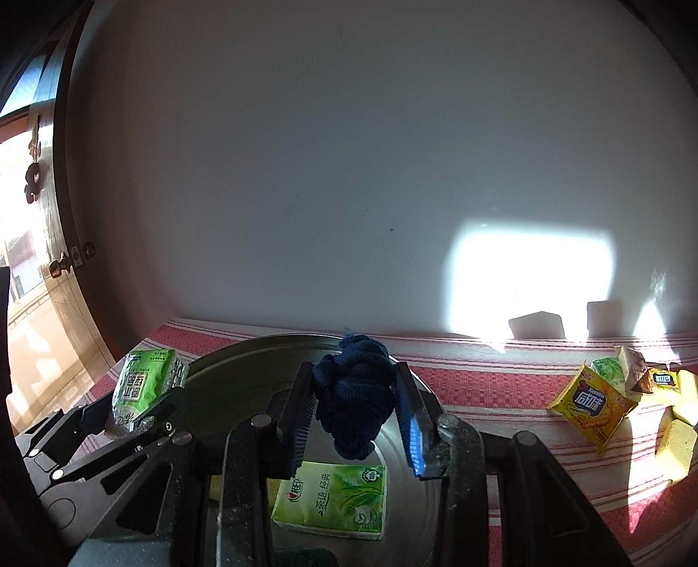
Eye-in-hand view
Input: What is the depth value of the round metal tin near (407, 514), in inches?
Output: approximately 5.5 in
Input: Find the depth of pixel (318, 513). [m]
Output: approximately 0.127 m
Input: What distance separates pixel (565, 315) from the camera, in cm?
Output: approximately 26.8 cm
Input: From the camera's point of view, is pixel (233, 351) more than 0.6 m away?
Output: no
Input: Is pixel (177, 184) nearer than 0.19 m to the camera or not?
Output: no
